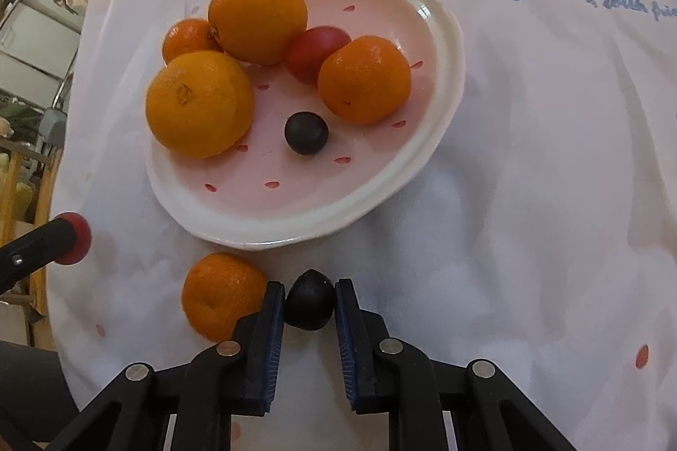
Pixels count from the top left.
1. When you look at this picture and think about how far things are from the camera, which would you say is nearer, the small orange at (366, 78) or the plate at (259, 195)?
Going with the small orange.
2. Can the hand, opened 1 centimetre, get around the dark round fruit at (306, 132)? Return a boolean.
false
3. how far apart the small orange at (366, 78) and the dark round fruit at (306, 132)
approx 4.1 centimetres
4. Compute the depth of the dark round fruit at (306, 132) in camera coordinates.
Its depth is about 14.5 centimetres.
